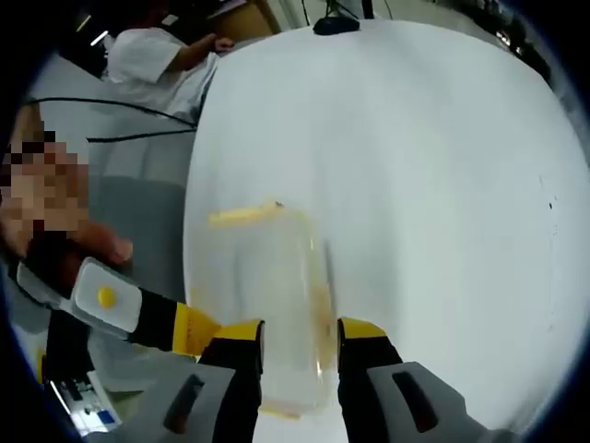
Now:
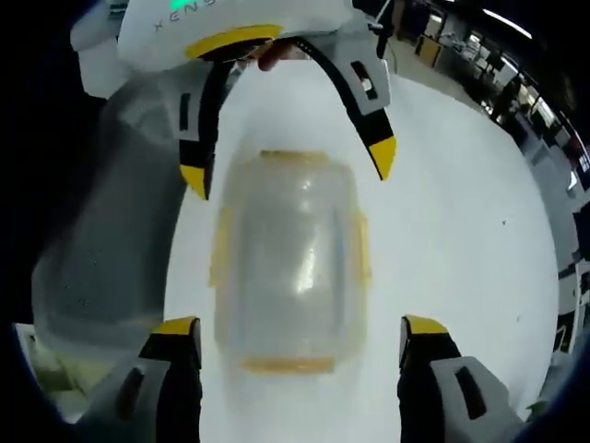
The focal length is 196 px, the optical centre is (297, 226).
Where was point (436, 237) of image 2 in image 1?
[459, 252]
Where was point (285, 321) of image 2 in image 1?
[283, 354]
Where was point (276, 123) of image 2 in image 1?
[249, 132]
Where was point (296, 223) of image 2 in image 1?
[282, 262]
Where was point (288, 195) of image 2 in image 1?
[270, 228]
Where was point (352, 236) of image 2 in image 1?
[345, 270]
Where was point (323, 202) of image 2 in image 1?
[308, 232]
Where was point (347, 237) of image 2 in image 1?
[338, 272]
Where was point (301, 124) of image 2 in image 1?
[277, 125]
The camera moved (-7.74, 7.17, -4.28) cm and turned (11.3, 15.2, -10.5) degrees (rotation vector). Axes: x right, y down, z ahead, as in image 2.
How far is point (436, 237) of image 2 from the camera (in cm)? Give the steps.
Same point in image 1: (459, 252)
Lens distortion: too large to triangulate
Estimated depth ~ 22.1 cm
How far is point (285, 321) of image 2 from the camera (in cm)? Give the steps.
Same point in image 1: (283, 354)
Lens distortion: too large to triangulate
Estimated depth ~ 18.6 cm
